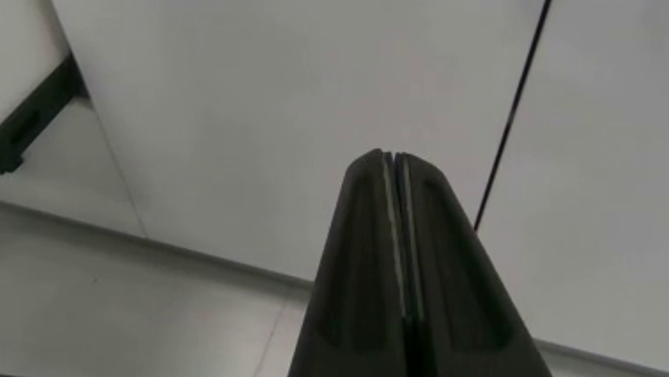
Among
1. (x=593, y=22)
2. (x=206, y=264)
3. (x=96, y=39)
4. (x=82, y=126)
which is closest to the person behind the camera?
(x=593, y=22)

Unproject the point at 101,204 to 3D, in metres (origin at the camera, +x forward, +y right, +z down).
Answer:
(0.717, -0.285, 0.020)

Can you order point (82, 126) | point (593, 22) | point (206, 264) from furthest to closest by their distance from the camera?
1. point (206, 264)
2. point (82, 126)
3. point (593, 22)

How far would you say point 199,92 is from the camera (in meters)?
0.526

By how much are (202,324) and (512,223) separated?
444 mm

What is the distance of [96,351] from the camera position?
76.0cm

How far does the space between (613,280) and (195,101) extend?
0.451 meters

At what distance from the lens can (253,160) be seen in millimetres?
578

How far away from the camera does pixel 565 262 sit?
58.1cm

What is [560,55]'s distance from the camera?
0.409m

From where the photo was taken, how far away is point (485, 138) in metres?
0.485

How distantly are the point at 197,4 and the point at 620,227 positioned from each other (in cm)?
41.6

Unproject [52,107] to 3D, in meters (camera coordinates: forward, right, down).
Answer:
(0.547, -0.263, -0.076)

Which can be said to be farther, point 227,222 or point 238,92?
point 227,222

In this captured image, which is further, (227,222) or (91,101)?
(227,222)

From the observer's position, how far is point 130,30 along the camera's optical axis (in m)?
0.493

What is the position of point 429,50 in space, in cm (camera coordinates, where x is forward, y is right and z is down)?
(43.1, 7.1, -10.3)

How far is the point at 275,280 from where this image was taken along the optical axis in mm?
832

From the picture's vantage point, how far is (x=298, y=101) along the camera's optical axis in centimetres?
50.5

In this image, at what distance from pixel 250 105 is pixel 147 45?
100 mm

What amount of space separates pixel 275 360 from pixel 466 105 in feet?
1.484

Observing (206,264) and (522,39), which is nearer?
(522,39)

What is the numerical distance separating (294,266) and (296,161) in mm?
190
